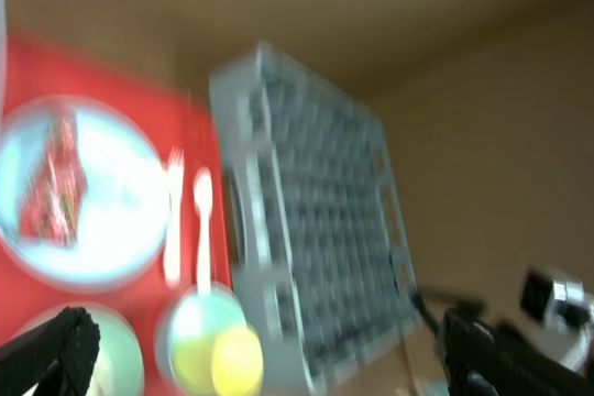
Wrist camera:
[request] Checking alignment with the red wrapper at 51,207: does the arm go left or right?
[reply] left
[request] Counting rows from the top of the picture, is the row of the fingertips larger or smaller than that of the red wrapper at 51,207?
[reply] larger
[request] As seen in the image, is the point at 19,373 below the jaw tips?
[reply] yes
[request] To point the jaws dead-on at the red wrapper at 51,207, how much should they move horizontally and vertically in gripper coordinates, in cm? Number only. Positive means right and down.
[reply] (-20.4, 8.2)
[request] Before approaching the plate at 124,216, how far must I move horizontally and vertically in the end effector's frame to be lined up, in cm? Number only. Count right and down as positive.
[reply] (-16.1, 12.1)
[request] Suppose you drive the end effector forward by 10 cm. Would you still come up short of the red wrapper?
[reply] yes
